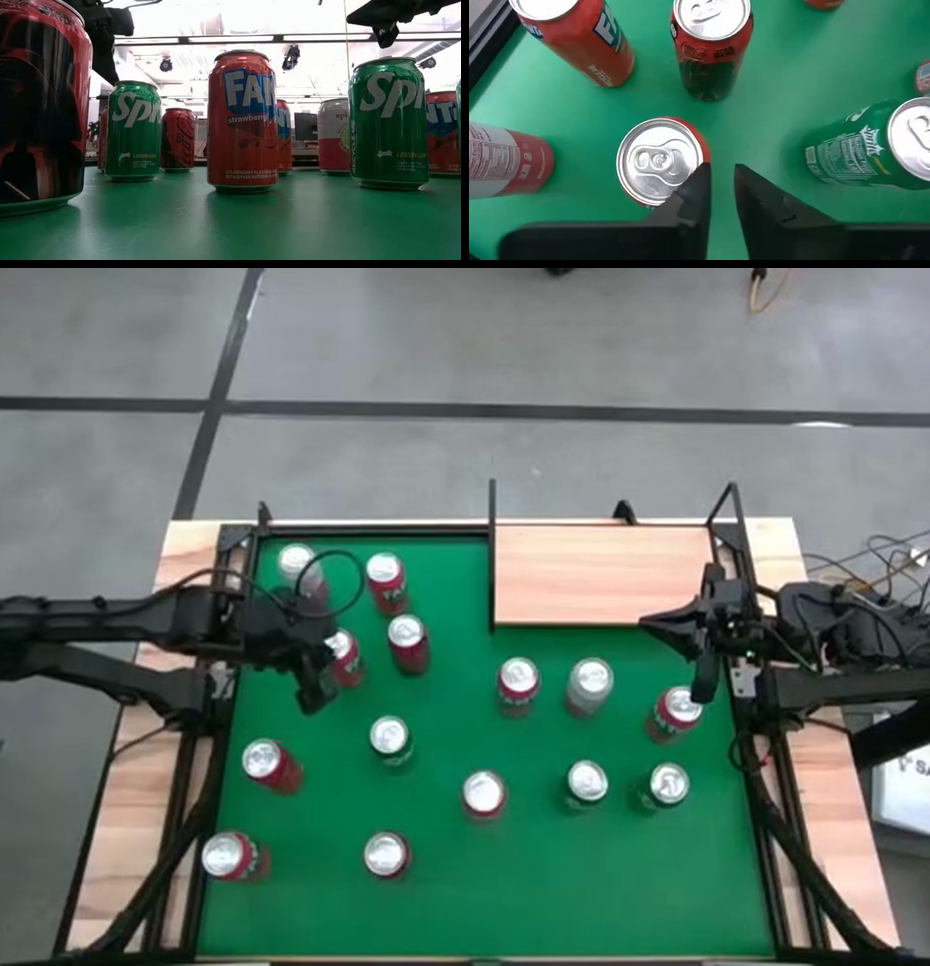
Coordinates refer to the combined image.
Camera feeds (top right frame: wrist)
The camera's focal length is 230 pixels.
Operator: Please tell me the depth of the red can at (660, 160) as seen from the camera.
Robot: 14.6cm
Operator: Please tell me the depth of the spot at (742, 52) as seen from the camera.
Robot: 18.7cm
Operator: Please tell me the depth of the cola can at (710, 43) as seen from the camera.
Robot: 16.8cm
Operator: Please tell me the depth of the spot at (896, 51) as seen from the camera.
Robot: 28.8cm
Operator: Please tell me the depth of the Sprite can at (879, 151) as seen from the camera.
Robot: 15.8cm
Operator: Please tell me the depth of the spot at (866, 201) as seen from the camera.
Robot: 25.8cm
